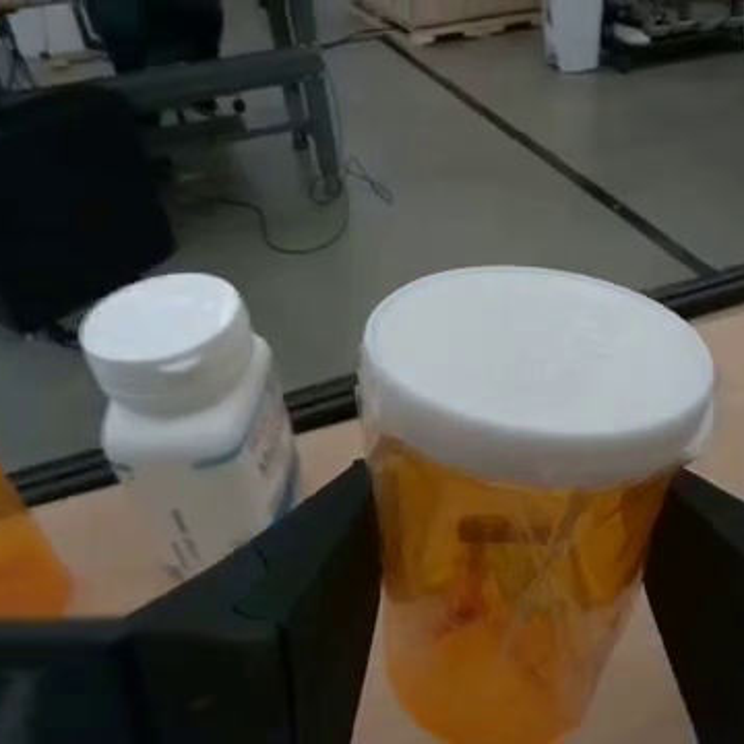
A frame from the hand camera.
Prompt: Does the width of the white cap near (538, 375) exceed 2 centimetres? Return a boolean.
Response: True

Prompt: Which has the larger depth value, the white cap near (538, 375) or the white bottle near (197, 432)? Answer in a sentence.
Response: It's the white bottle.

